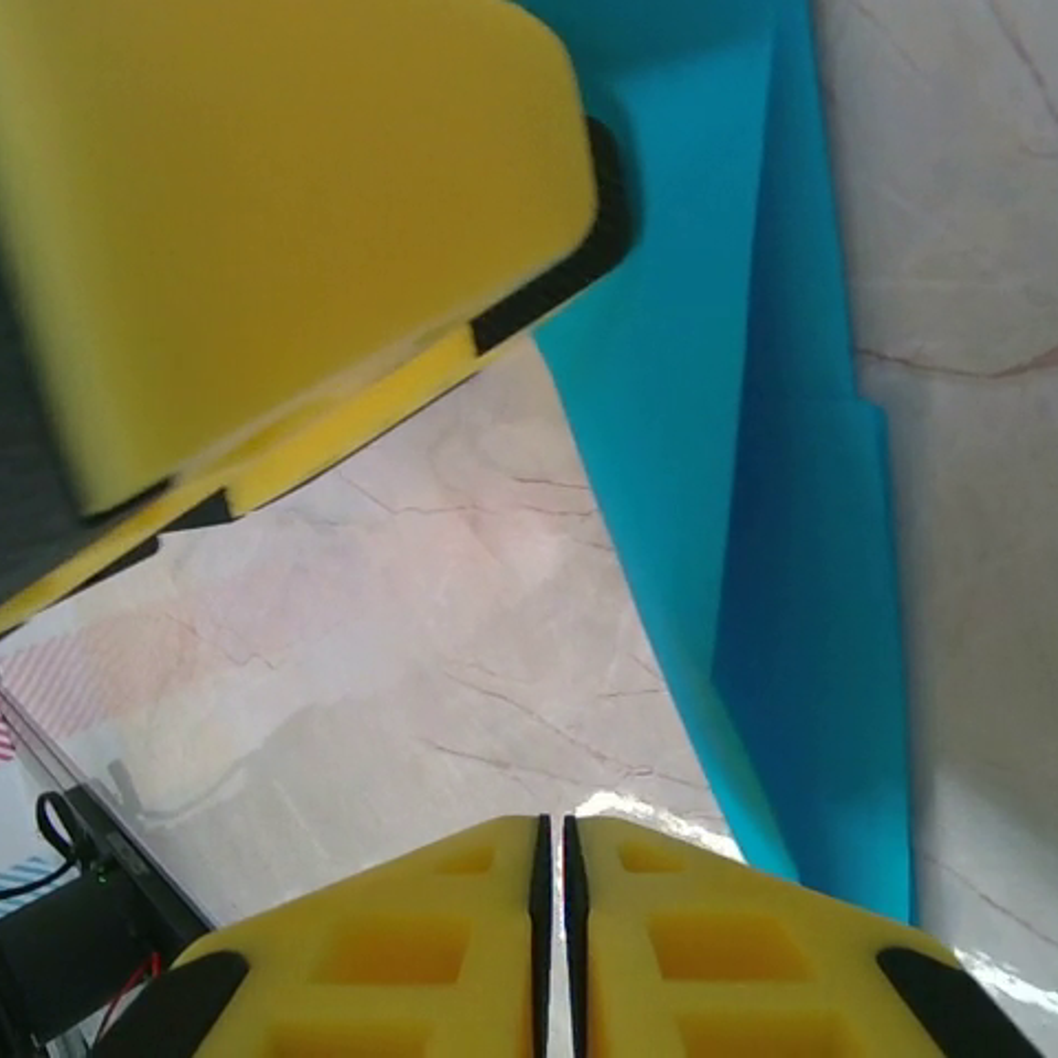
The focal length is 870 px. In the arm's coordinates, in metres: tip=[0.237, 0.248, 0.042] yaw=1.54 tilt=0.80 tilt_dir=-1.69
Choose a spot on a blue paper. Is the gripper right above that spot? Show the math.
Blue paper: at (726, 435)
Spot straight below the gripper: (713, 744)
Offset right in the image ≈ -0.001 m
Offset up in the image ≈ 0.041 m
Image right, in the arm's axes = (cos(yaw), sin(yaw)) = (cos(1.54), sin(1.54)) = (0.031, 1.000)
Image up, in the arm's axes = (-sin(yaw), cos(yaw)) = (-1.000, 0.031)
Move = offset right × image right + offset up × image up = -0.001 × (0.031, 1.000) + 0.041 × (-1.000, 0.031) = (-0.041, 0.000) m
Goal = tip + move = (0.237, 0.248) + (-0.041, 0.000) = (0.196, 0.248) m
Length of the move = √((-0.041)² + 0.000²) = 0.041 m
Lined up (within 0.02 m)? 0.041 ≥ 0.02, so no
